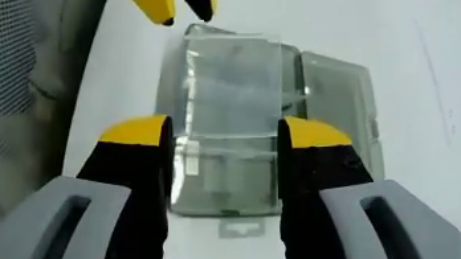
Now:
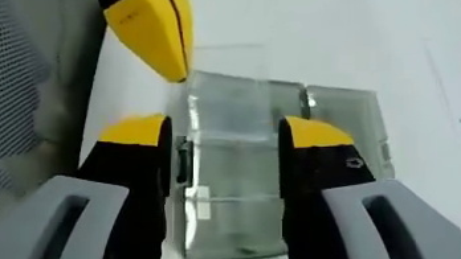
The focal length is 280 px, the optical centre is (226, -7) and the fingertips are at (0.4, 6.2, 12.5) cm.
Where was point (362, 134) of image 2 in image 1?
[353, 110]
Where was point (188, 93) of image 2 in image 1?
[186, 47]
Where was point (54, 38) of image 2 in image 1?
[57, 2]
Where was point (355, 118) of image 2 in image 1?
[347, 92]
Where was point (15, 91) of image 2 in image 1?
[12, 50]
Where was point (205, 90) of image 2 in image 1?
[204, 46]
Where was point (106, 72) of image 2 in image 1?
[106, 45]
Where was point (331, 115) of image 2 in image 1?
[324, 88]
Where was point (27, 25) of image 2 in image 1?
out of view
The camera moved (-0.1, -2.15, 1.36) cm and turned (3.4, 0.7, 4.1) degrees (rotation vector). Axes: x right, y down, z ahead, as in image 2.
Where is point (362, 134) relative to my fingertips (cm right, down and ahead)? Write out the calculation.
Match in image 1: (353, 110)
Lens distortion: too large to triangulate
Depth ≈ 25.3 cm
Right of the camera ≈ 14.9 cm
Down from the camera ≈ 15.4 cm
Offset = (right, down, depth) - fingertips = (14.9, 15.4, 25.3) - (0.4, 6.2, 12.5) = (14.5, 9.2, 12.8) cm
Between the fingers? no
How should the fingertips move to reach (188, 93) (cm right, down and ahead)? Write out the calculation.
Match in image 1: (186, 47)
Lens distortion: too large to triangulate
Depth ≈ 21.5 cm
Right of the camera ≈ -3.1 cm
Down from the camera ≈ 8.0 cm
Offset = (right, down, depth) - fingertips = (-3.1, 8.0, 21.5) - (0.4, 6.2, 12.5) = (-3.5, 1.8, 9.0) cm
Between the fingers? no
